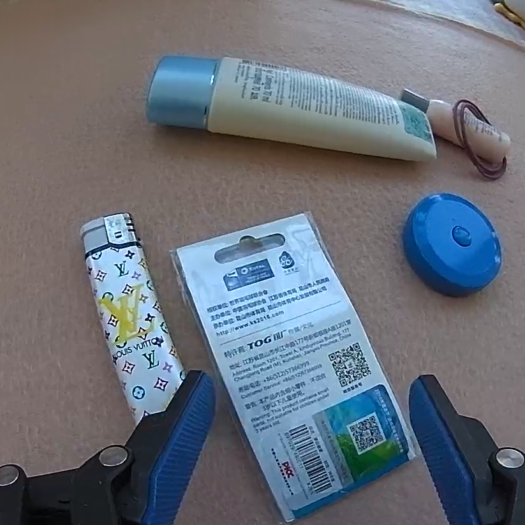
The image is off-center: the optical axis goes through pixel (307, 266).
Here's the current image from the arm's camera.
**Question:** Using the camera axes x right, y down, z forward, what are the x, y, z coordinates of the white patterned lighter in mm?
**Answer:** (-62, 13, 125)

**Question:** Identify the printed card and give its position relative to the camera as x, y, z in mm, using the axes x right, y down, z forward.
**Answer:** (-6, 34, 137)

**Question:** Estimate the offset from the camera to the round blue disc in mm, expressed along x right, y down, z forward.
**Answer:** (64, -13, 168)

